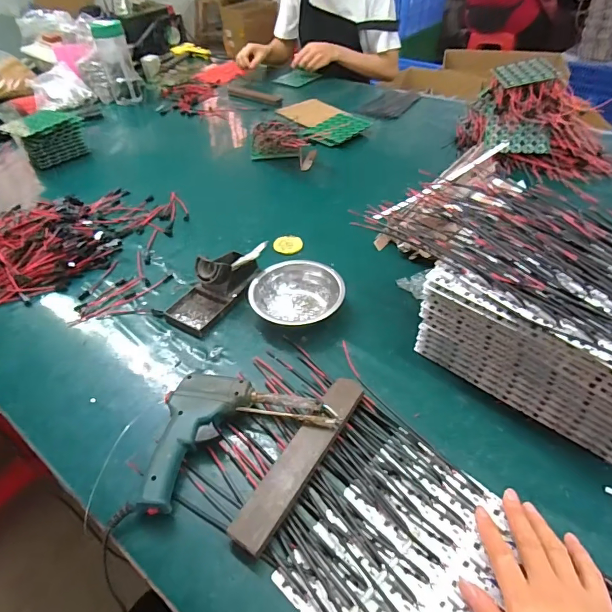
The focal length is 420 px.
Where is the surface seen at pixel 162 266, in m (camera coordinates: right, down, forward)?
(-0.232, -0.063, 0.679)

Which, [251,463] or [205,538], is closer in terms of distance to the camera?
[205,538]

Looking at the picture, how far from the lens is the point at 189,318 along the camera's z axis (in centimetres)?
58.4

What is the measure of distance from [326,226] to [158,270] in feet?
0.950

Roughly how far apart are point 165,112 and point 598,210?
106.2cm

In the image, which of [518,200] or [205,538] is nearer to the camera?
[205,538]

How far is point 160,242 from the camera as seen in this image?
0.729 m

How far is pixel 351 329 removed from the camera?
0.575m

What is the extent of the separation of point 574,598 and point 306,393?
0.293m

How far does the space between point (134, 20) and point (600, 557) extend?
1.795 m

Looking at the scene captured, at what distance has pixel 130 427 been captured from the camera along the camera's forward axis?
44.9cm

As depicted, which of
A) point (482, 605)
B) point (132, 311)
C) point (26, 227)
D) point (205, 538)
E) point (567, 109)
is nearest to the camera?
point (482, 605)

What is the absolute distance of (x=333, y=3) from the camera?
1.253 metres

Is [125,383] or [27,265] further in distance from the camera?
[27,265]

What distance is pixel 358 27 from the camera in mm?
1261

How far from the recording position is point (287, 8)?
131.8 centimetres

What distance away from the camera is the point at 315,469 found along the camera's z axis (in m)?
0.421

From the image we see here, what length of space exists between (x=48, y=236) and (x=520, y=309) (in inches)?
27.22

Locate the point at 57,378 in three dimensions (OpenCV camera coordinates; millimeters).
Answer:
(-307, 89, 522)

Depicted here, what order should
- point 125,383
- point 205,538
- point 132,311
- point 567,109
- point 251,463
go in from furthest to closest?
point 567,109 → point 132,311 → point 125,383 → point 251,463 → point 205,538

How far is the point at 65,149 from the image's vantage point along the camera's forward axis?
36.97 inches

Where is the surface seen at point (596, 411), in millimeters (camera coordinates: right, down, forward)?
(283, 103, 410)

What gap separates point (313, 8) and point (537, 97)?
0.818 metres
